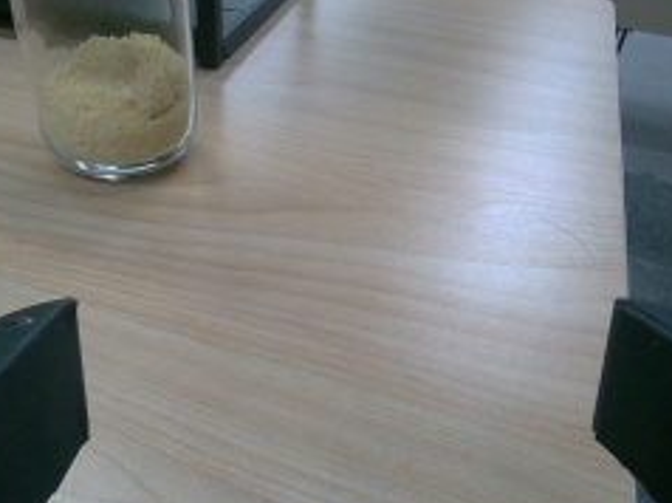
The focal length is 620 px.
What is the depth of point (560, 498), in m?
0.144
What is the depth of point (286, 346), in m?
0.176
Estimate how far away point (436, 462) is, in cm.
15.0
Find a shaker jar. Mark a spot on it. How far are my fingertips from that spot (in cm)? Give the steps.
Where the fingertips would meet: at (337, 323), depth ≈ 11.2 cm
Shaker jar: at (103, 18), depth ≈ 19.4 cm
Forward = object depth - fingertip depth = 19.4 - 11.2 = 8.2 cm
Right of the fingertips ≈ -6.8 cm
Down from the fingertips ≈ -9.2 cm
Straight-line distance = √(forward² + right² + down²) = √(8.2² + (-6.8)² + (-9.2)²) = 14.1 cm
